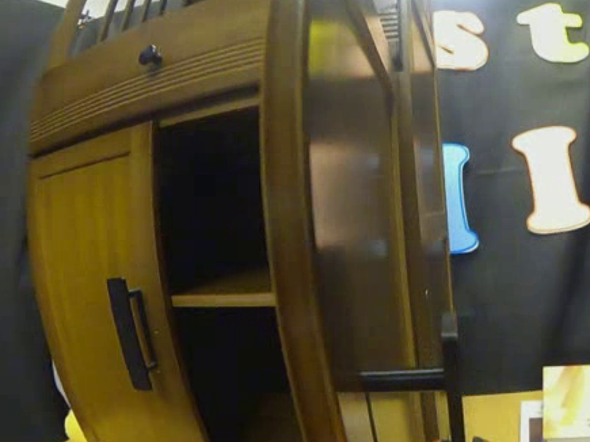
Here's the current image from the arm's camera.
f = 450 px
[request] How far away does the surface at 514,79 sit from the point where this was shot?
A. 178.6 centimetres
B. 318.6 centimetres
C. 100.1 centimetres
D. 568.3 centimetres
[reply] C
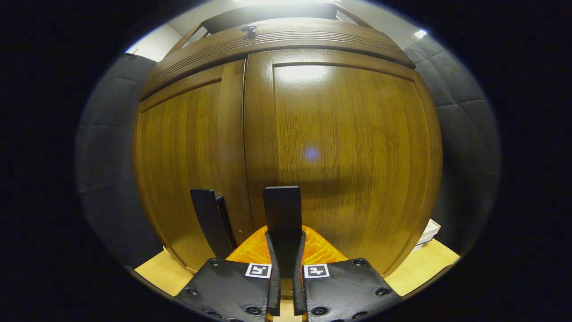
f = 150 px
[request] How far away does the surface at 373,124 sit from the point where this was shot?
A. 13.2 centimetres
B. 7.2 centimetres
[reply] A
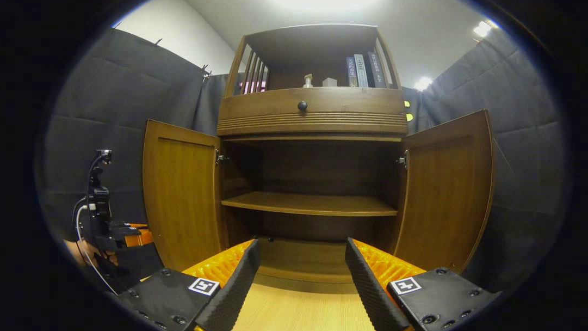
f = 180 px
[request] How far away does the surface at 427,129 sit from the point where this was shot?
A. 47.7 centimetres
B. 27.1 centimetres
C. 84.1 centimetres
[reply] B
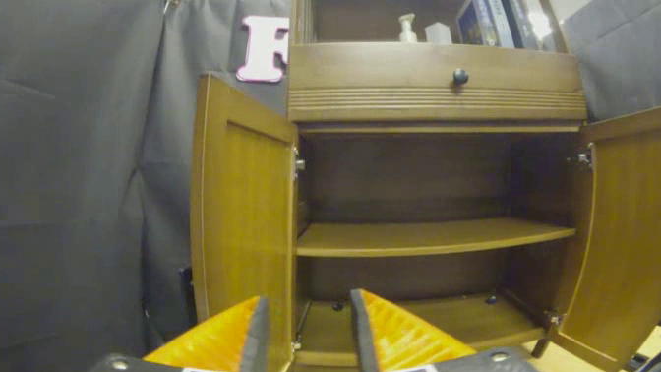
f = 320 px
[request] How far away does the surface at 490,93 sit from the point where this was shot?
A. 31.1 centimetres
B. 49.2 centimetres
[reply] B
